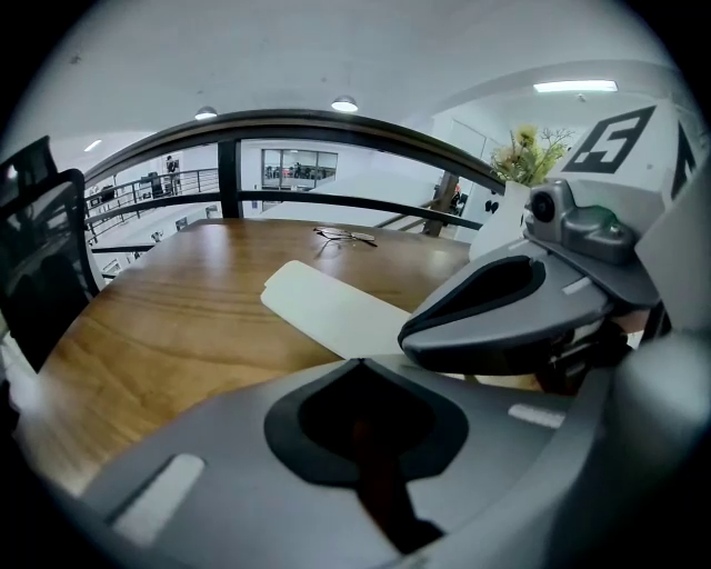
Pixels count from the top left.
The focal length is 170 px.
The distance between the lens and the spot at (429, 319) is 0.088 m.
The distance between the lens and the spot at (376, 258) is 0.289 m.
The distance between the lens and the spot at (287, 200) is 0.441 m.
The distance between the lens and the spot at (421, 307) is 0.104 m.
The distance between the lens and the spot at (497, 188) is 0.486 m.
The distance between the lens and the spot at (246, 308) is 0.150 m.
